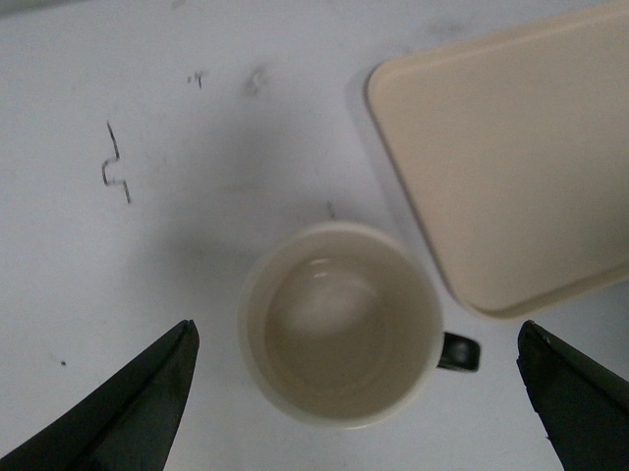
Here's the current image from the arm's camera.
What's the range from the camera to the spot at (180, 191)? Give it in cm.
28.6 centimetres
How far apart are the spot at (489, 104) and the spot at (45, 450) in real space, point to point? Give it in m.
0.347 metres
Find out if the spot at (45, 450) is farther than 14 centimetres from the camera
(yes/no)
no
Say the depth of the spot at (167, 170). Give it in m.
0.291 metres
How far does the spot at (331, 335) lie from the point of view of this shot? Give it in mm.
259 millimetres
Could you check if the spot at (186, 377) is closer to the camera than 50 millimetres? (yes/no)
no
